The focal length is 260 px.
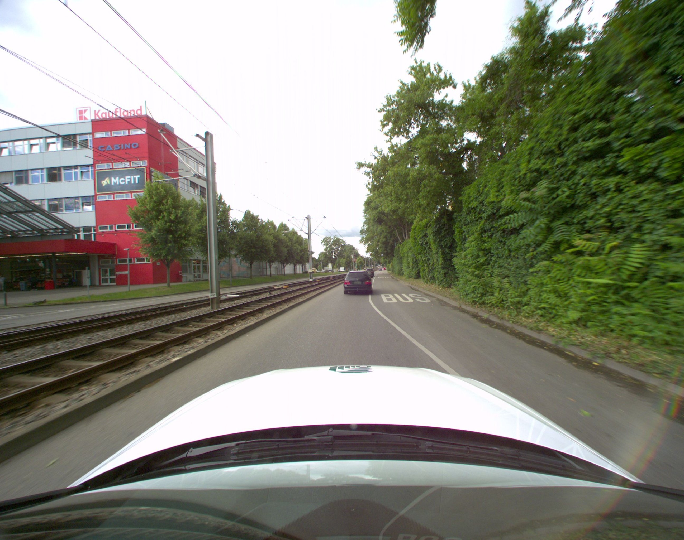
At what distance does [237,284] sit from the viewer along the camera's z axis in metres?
39.4

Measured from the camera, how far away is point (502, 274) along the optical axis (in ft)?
25.6

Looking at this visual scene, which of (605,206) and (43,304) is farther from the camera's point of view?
(43,304)

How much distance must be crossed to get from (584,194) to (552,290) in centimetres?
198

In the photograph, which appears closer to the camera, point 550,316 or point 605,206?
point 605,206

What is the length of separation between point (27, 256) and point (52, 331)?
3958cm

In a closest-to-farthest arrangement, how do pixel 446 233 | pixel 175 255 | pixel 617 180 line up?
1. pixel 617 180
2. pixel 446 233
3. pixel 175 255

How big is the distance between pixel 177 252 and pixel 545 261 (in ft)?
102

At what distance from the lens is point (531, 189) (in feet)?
17.4

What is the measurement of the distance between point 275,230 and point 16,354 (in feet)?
176

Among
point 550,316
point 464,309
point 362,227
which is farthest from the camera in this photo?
point 362,227

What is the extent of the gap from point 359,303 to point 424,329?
16.7 feet

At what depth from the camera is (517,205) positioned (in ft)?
18.0

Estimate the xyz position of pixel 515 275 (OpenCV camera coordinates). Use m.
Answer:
(4.64, 0.18, 7.03)

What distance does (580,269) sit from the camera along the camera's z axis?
4572 millimetres

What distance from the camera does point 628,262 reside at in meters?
3.92

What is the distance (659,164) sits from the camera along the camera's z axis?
11.3 ft

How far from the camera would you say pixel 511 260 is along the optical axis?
7347mm

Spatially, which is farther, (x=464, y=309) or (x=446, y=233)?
(x=446, y=233)

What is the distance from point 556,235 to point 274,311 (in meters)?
7.73

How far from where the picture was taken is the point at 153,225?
83.9 feet

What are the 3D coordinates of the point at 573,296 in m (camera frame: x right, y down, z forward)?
(4.19, 0.51, 4.74)

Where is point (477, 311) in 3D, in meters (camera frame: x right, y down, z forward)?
(4.27, 1.38, 8.39)
